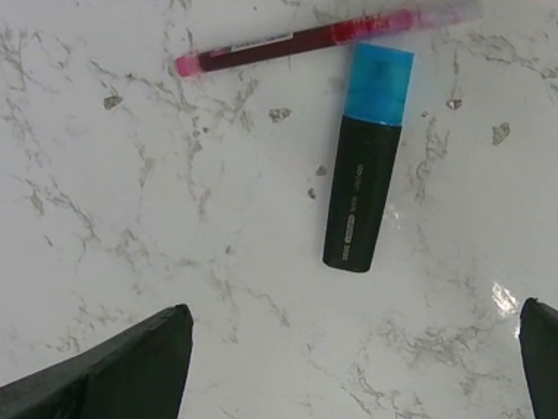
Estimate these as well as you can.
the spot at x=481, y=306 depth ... 10.9 in
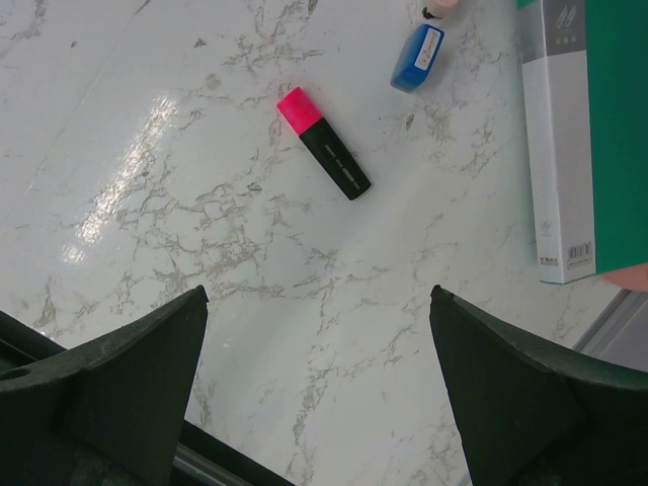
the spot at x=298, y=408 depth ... 15.6 in
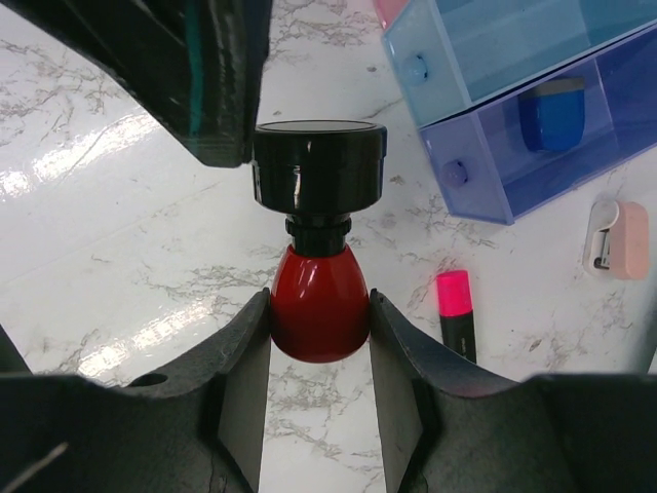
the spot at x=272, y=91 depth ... 11.4 in
